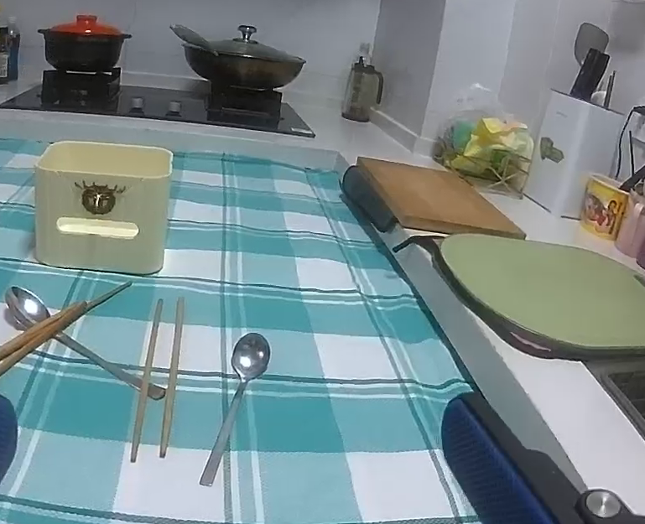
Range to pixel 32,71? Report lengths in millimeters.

It's about 1355 millimeters away.

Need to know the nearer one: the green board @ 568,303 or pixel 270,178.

The green board @ 568,303 is closer to the camera.

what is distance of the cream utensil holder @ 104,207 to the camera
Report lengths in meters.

Depth: 0.537 meters.

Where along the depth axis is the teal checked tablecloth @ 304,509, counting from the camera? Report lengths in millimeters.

Estimated at 344 millimeters.

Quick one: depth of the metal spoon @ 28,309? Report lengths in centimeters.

Somewhere near 44.3 centimeters.

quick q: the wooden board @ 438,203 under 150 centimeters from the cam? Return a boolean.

true

